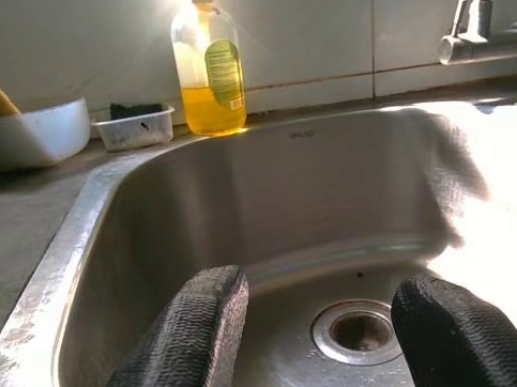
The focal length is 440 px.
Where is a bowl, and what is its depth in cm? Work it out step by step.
Pixel: (34, 139)
Endpoints: (15, 116), (24, 169)
Apparent span = √((24 − 15)² + (169 − 116)²) = 54 px
Real span ≈ 5.0 cm
Depth = focal length × real span ÷ apparent span = 440 × 5.0 ÷ 54 = 40.7 cm
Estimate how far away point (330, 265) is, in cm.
56.4
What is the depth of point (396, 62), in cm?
56.7
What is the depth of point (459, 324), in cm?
7.3
